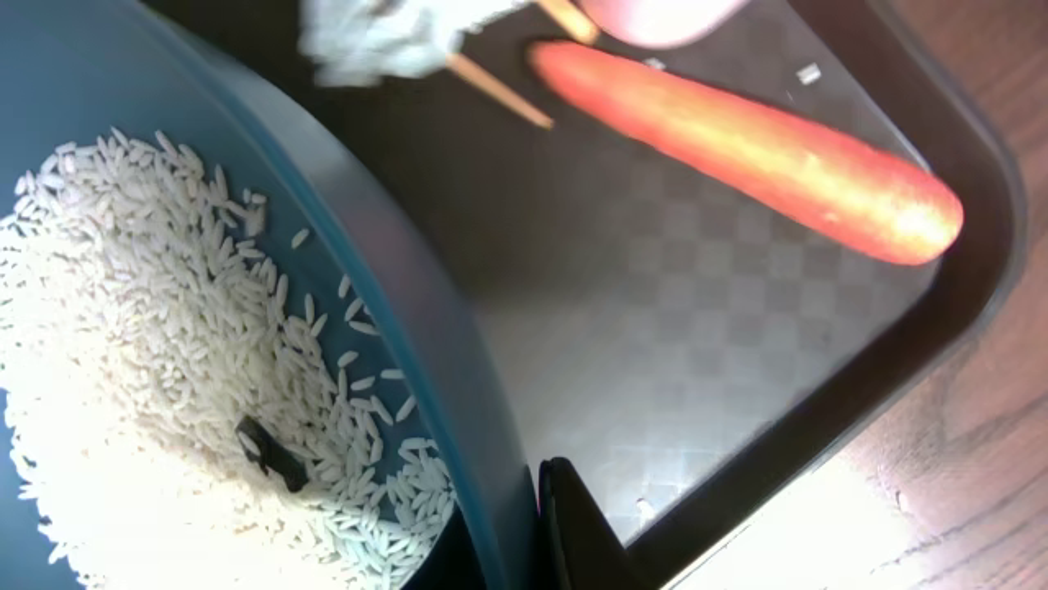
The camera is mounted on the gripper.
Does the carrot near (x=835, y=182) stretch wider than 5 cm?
no
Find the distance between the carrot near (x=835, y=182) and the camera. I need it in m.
0.154 m
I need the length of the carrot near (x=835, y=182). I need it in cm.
14.1 cm
